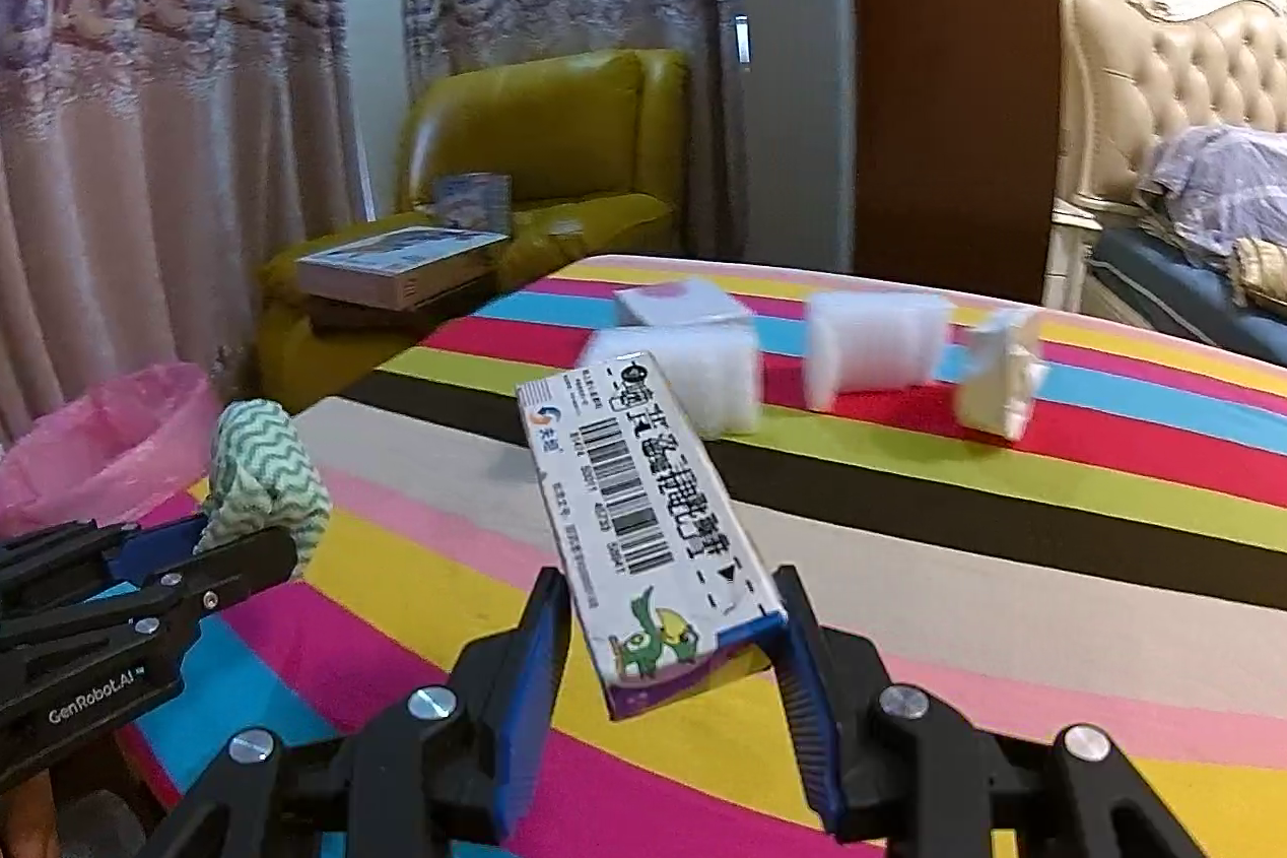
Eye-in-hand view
Question: For my lab report, what is the width of the long white carton? I need it in cm. Answer in a sentence.
Answer: My estimate is 3.2 centimetres.

Question: From the camera, how far is the bed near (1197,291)? I need it in cm. Answer in a sentence.
Answer: It's roughly 101.8 centimetres from the lens.

Question: how far apart the long white carton near (647,519) and the bed
I need it in cm. Tell me briefly.
Answer: Straight line: 153.5 centimetres.

